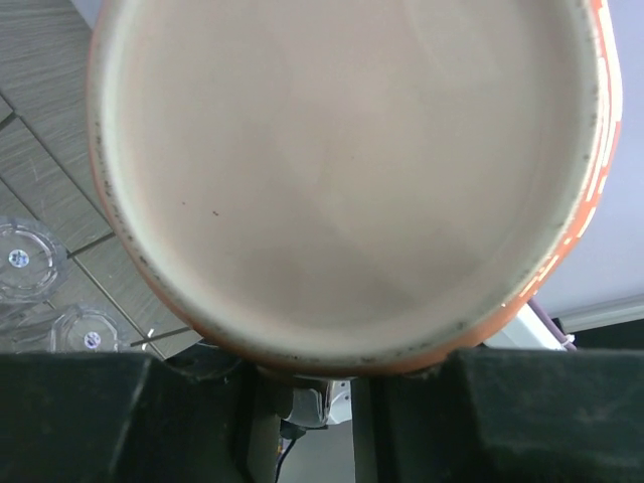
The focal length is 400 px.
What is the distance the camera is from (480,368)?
34mm

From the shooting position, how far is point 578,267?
708mm

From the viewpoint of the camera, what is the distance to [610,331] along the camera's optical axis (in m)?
0.750

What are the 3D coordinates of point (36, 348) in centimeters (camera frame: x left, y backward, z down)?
(21.3, -28.9, 7.8)

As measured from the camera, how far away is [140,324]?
0.501m

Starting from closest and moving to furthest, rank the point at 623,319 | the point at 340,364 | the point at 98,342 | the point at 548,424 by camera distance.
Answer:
the point at 548,424 < the point at 340,364 < the point at 98,342 < the point at 623,319

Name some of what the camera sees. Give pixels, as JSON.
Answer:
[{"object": "mug", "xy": [342, 170]}]

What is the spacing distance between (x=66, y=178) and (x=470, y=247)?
1.747ft

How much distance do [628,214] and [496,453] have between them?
785 millimetres

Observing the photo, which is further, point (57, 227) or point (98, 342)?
point (57, 227)

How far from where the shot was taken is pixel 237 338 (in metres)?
0.066

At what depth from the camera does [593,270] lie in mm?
706

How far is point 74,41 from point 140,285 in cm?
35.8

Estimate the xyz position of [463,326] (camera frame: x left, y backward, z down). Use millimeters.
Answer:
(-23, -65, 14)

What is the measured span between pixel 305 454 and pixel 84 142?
61.3 centimetres

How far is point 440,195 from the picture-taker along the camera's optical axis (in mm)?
73

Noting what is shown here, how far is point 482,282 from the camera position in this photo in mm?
67

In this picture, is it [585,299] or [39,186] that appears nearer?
[39,186]
